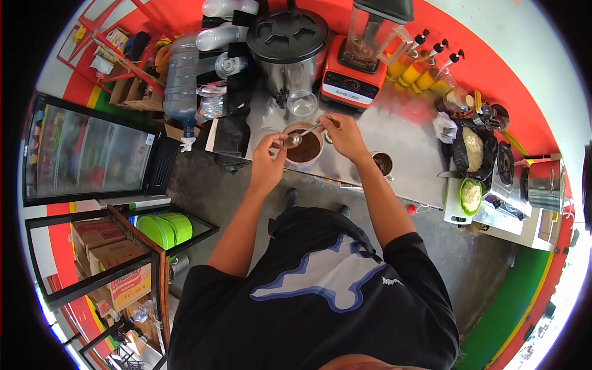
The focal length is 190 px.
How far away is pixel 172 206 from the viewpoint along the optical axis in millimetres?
1391

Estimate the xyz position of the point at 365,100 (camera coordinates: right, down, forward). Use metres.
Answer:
(0.187, -0.281, 0.550)

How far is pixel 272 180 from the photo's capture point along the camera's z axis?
0.410 metres

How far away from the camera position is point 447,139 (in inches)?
22.56

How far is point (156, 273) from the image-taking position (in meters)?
0.635

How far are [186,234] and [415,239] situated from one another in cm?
157.2

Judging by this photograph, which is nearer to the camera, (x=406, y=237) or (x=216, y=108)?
(x=406, y=237)

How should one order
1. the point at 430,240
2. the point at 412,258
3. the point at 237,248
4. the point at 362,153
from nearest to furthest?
the point at 412,258 < the point at 237,248 < the point at 362,153 < the point at 430,240

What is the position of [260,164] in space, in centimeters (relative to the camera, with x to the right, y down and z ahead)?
(-10.5, -5.1, 40.5)

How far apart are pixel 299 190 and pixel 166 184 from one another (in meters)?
1.195

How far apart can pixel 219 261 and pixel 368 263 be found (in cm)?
27.8

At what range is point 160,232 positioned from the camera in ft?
3.129

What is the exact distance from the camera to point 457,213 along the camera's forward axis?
627 mm

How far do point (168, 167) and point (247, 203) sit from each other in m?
1.420

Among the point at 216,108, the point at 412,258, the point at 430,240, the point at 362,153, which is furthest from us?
the point at 430,240

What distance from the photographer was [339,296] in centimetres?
21.4

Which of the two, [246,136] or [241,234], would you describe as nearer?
[241,234]

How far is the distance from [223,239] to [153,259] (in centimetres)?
66.5

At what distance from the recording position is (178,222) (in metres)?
1.239

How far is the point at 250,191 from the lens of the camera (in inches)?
15.64

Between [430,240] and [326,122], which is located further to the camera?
[430,240]

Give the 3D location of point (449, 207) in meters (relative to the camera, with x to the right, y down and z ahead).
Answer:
(0.601, 0.086, 0.634)

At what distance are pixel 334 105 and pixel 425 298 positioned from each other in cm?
64.7
